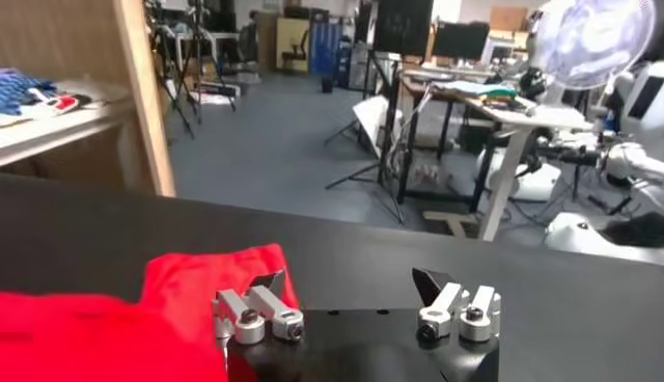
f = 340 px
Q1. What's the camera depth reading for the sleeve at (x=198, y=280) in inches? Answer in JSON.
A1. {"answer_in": 12.9}

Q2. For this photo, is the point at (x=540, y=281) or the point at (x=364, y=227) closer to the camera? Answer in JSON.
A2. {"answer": "point at (x=540, y=281)"}

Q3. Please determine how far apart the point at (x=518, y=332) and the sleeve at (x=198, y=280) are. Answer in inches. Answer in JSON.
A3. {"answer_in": 12.4}

